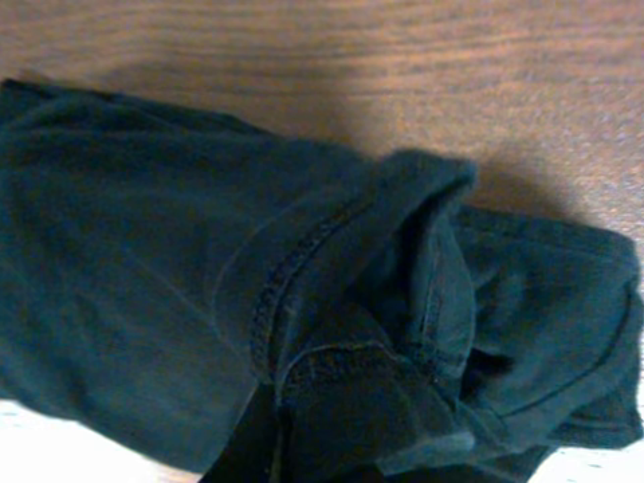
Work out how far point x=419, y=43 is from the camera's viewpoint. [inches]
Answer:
6 in
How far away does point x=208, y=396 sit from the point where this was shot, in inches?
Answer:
7 in
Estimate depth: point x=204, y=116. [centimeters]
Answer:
18 cm
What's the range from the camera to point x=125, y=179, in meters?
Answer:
0.16 m
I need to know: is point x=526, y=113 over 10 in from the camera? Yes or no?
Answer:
no
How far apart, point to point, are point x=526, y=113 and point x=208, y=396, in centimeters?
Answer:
16 cm
